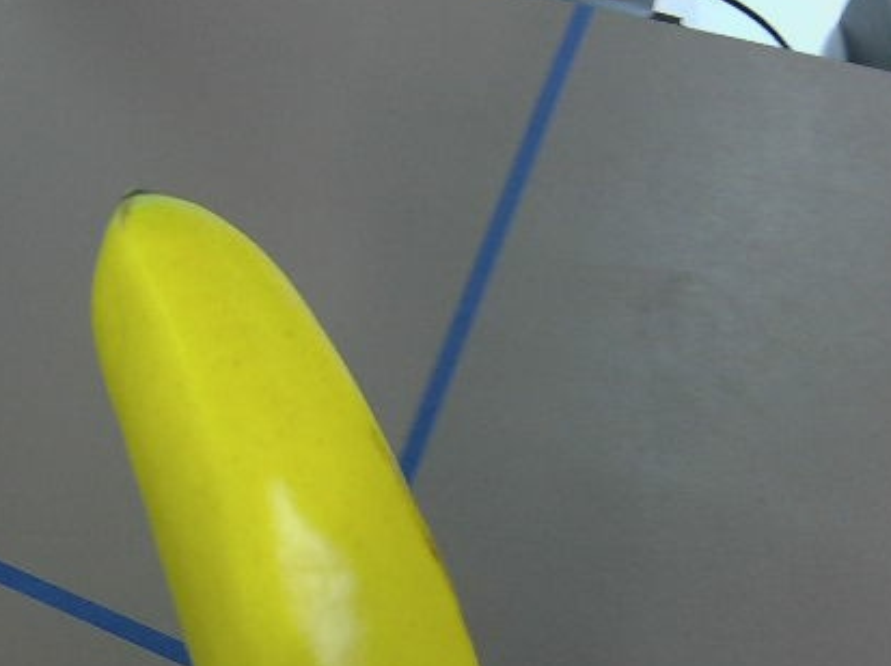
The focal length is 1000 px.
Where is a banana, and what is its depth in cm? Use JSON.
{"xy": [320, 613], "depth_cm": 13.8}
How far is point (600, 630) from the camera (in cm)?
44.7
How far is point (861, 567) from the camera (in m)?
0.42
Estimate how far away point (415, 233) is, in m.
0.55
